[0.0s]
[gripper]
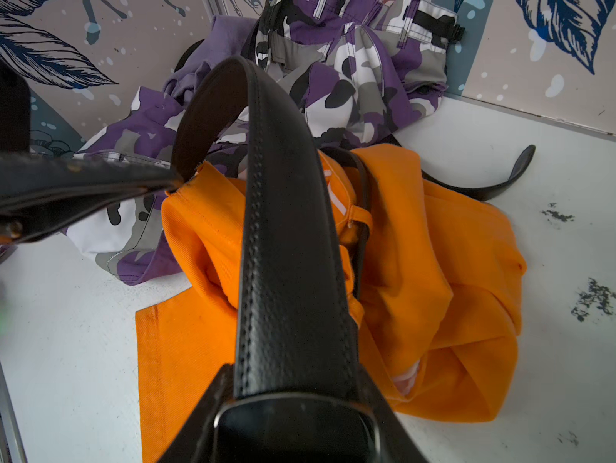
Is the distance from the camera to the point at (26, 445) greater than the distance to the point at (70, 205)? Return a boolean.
True
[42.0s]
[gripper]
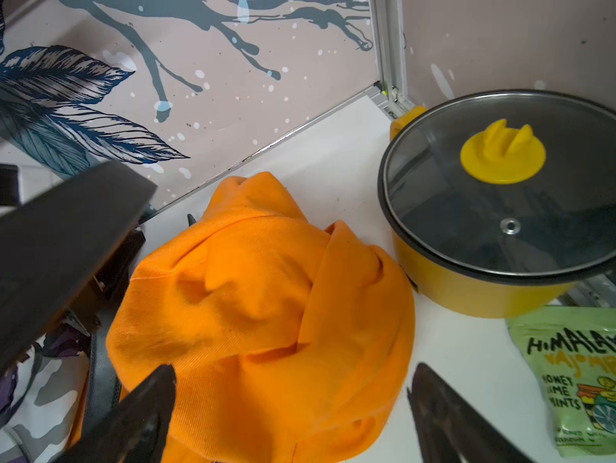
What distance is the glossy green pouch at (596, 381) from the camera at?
216 millimeters
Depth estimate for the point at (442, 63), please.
369 millimeters
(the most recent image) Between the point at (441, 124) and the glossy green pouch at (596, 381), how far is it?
224 millimeters
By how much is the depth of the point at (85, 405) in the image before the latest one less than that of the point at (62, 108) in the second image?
122 millimeters
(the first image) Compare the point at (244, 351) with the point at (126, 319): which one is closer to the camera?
The point at (244, 351)
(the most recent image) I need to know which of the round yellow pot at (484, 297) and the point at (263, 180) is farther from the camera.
The point at (263, 180)
